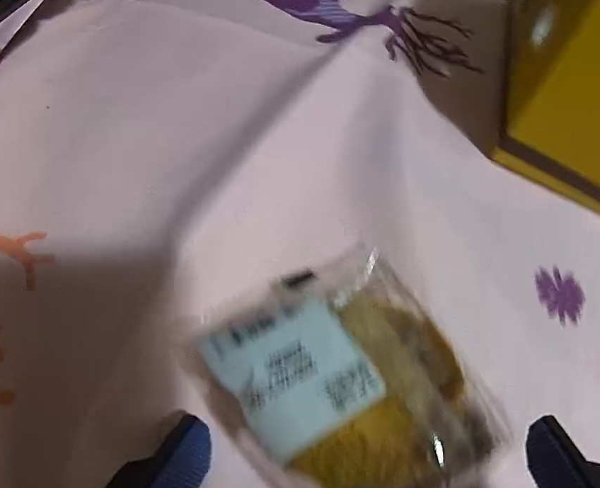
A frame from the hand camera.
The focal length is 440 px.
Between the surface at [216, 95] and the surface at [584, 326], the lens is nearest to the surface at [584, 326].
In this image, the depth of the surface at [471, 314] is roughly fifteen centimetres.
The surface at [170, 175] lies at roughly sixteen centimetres from the camera.
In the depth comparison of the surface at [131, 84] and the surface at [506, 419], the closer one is the surface at [506, 419].
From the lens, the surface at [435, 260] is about fifteen centimetres away.
